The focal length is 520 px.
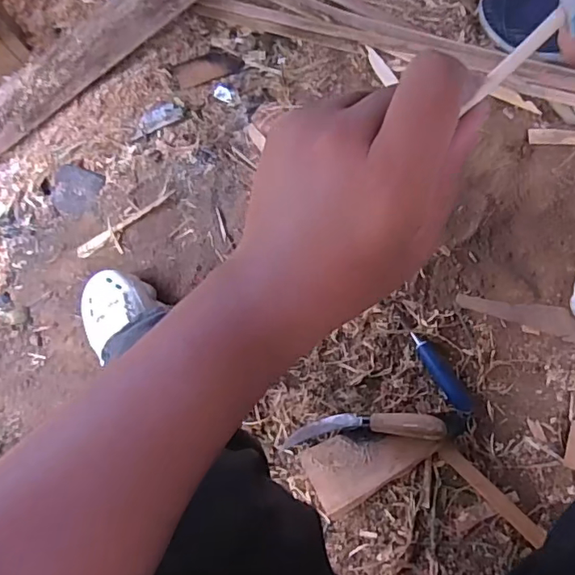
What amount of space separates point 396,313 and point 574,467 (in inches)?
11.75

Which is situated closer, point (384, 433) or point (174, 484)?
point (174, 484)

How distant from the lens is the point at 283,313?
0.234 meters

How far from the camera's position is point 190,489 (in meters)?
0.247

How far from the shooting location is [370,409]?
0.674m

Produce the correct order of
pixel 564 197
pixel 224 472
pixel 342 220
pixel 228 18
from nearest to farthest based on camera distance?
pixel 342 220
pixel 224 472
pixel 564 197
pixel 228 18

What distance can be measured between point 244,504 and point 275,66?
799 mm

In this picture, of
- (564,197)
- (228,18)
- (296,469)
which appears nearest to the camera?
(296,469)

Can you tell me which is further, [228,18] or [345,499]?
[228,18]

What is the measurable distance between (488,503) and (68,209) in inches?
31.40

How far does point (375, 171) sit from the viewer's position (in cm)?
18.8

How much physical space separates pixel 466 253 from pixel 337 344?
0.780 feet

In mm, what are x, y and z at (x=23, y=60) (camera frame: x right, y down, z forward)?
(-475, -422, 1072)

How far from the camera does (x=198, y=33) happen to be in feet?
3.252

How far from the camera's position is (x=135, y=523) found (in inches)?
9.44

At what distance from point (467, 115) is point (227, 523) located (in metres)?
0.251

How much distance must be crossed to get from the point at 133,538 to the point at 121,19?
981 millimetres

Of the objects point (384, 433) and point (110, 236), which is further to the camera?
point (110, 236)

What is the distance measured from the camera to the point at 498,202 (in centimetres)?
76.3

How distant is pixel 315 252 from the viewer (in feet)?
0.706

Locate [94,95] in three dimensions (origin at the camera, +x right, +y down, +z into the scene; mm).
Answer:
(-327, -338, 999)

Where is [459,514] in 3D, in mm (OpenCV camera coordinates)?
(213, 276, 604)

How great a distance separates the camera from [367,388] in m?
0.688
